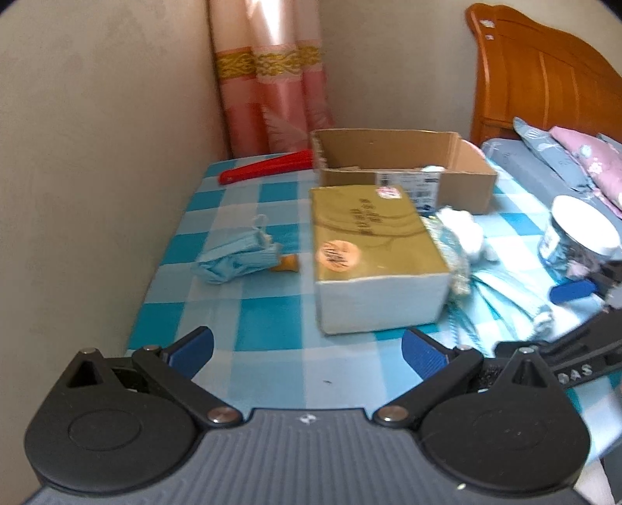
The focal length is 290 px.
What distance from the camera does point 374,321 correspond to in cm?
21.4

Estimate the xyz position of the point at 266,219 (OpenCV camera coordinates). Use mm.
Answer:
(-51, -53, 357)

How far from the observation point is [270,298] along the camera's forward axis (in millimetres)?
260

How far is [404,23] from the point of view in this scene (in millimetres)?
814

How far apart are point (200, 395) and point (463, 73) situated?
4.597 ft

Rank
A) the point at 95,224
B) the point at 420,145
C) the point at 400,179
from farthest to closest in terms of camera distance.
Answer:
the point at 420,145 → the point at 400,179 → the point at 95,224

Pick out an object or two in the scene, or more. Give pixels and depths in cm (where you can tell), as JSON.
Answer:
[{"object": "open cardboard box", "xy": [400, 171]}, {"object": "red folded fan", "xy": [268, 171], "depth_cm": 45.1}, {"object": "crumpled blue mask", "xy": [237, 260], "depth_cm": 25.9}, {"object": "bed", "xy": [544, 171], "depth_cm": 71.7}, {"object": "gold tissue pack", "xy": [373, 253], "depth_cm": 20.1}]

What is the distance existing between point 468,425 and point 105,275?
0.874 feet

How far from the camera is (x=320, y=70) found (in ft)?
1.86

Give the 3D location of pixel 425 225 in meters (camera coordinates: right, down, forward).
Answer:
(0.104, -0.032, 0.238)

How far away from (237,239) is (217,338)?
3.50 inches

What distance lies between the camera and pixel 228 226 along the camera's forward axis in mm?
353

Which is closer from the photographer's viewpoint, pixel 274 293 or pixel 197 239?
pixel 274 293

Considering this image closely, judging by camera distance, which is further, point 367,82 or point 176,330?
point 367,82

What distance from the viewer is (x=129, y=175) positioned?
0.820ft

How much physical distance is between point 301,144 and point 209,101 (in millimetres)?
216

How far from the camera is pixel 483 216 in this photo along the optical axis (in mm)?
334

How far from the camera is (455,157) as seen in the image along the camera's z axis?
15.55 inches
